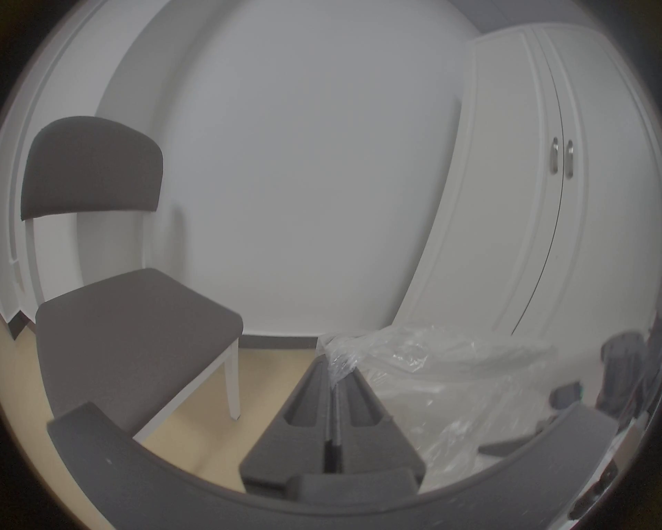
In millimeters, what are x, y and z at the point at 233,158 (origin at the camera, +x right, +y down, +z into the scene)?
(-318, -353, 493)

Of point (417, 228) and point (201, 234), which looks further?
point (417, 228)

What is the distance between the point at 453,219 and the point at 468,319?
326 mm

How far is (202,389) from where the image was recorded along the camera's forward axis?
48.6 cm

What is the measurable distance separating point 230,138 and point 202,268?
18.54 inches

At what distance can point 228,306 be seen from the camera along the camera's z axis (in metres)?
0.67

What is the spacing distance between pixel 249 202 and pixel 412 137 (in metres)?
0.75

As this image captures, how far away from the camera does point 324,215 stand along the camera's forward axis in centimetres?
67.0

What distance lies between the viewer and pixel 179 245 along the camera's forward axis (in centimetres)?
52.2

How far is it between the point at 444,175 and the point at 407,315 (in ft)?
2.45

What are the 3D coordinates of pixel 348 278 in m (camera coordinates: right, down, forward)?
(0.081, 0.056, 0.814)

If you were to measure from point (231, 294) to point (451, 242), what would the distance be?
2.729 feet

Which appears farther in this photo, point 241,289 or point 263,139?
point 241,289

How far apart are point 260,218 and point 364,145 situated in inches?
19.27

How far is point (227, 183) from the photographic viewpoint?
1.691ft

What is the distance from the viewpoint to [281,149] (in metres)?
0.53

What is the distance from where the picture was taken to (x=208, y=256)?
1.889 ft

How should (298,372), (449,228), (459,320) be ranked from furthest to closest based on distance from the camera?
1. (298,372)
2. (449,228)
3. (459,320)

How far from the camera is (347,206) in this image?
0.69 metres

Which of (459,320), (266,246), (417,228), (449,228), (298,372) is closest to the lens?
(459,320)

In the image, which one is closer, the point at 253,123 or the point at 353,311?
the point at 253,123

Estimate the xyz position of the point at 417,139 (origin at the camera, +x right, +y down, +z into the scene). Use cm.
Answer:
(40.3, -58.1, 66.9)

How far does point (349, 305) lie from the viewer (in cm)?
87.7
